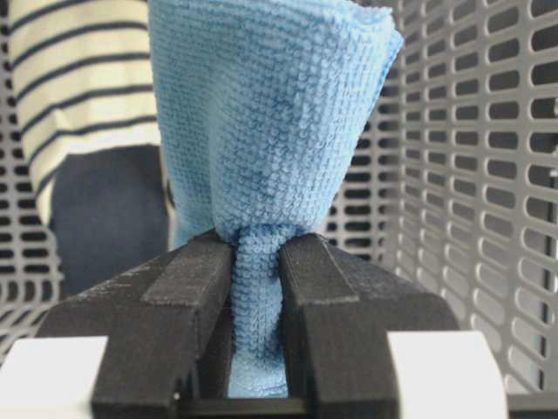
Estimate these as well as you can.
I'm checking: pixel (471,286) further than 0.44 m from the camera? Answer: no
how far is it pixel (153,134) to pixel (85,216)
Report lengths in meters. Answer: ~0.066 m
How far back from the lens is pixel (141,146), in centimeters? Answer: ~33.1 cm
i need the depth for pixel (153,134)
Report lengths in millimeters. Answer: ~310 mm
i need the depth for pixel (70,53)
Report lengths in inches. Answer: ~11.8 in
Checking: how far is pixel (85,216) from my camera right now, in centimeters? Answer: ~32.8 cm
